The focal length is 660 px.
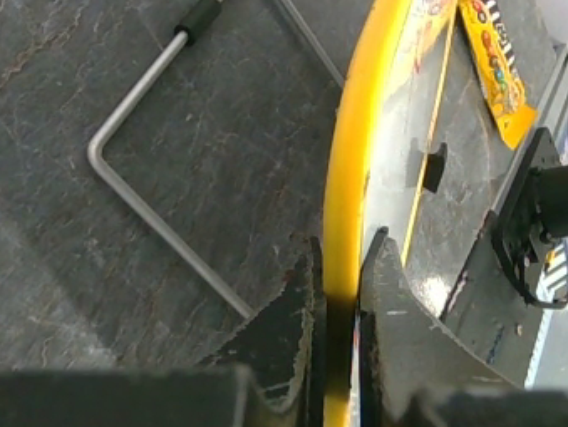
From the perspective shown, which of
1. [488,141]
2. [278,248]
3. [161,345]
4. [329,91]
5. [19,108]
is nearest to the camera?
[19,108]

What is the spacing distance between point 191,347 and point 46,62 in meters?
0.117

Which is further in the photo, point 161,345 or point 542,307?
point 542,307

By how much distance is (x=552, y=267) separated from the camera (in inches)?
22.18

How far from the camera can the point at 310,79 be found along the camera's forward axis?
1.148 feet

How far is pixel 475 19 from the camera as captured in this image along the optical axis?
513 mm

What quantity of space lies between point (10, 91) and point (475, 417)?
0.218 meters

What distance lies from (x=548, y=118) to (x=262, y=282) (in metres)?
0.486

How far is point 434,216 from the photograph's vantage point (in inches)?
16.98

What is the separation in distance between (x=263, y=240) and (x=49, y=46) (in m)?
0.122

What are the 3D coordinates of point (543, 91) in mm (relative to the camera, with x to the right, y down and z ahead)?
(280, -131, 676)

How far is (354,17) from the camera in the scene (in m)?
0.396

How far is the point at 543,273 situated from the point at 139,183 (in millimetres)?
407

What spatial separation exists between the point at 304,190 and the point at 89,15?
0.131 m

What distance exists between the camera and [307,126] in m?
0.340

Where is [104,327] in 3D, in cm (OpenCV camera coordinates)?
(-6.1, 3.9, 23.6)

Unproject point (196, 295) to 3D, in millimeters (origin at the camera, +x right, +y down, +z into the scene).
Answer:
(-34, 32, 268)

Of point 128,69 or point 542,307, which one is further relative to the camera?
point 542,307

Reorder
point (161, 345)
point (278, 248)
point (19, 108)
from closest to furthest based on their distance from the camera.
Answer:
point (19, 108) → point (161, 345) → point (278, 248)

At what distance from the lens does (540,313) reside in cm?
54.3

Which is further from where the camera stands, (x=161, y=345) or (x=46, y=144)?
(x=161, y=345)

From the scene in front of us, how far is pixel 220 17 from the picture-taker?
30.3cm

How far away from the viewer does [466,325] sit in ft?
1.448
